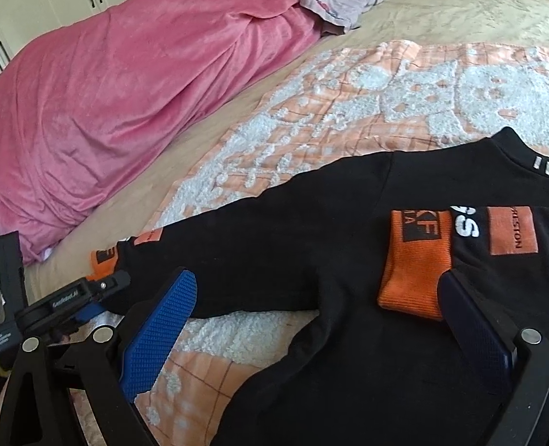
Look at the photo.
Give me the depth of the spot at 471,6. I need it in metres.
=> 0.538 metres
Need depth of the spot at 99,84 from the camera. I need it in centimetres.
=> 41.2 centimetres
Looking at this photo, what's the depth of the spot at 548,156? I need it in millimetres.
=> 211 millimetres
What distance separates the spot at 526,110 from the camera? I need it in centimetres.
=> 25.8 centimetres
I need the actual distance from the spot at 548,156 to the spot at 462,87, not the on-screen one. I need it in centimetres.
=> 17.4 centimetres
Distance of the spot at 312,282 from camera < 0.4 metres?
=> Yes
